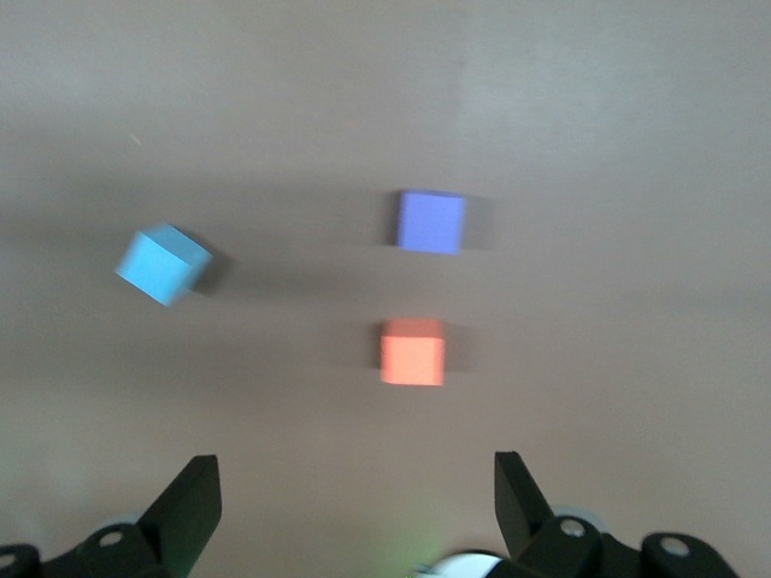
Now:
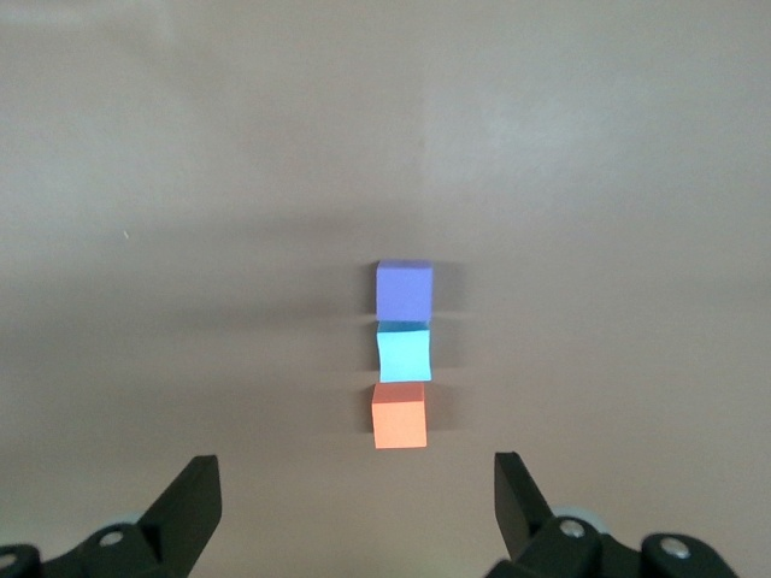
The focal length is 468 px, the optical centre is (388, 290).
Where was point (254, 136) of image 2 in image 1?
[283, 41]
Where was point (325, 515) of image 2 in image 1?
[327, 448]
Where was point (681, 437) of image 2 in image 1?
[693, 397]
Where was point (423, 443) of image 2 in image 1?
[433, 382]
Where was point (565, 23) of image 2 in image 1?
out of view
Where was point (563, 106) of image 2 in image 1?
[621, 33]
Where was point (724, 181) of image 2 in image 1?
out of view
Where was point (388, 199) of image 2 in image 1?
[421, 122]
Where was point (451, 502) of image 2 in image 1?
[453, 444]
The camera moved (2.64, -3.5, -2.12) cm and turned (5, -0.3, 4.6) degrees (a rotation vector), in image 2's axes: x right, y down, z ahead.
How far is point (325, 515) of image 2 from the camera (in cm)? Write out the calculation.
Match in image 1: (327, 448)
Lens distortion: small
Corrected for the turn = (327, 448) rotated by (-5, 0.3, -4.6) degrees = (342, 499)
Parallax in x = 342 - 325 = 17 px
Pixels from centre = 342 - 388 = -46 px
Depth = (focal length · move right - pixels from centre · move ahead) / parallax = (468 · 2.64 - (-46) · (-2.12)) / 17 = (1235.52 - 97.52) / 17 = 1138 / 17 = 66.9 cm
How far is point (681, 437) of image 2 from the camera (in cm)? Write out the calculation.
Match in image 1: (693, 397)
Lens distortion: small
Corrected for the turn = (693, 397) rotated by (-5, 0.3, -4.6) degrees = (713, 416)
Parallax in x = 713 - 681 = 32 px
Pixels from centre = 713 - 388 = 325 px
Depth = (focal length · move right - pixels from centre · move ahead) / parallax = (468 · 2.64 - 325 · (-2.12)) / 32 = (1235.52 - (-689)) / 32 = 1924.52 / 32 = 60.1 cm
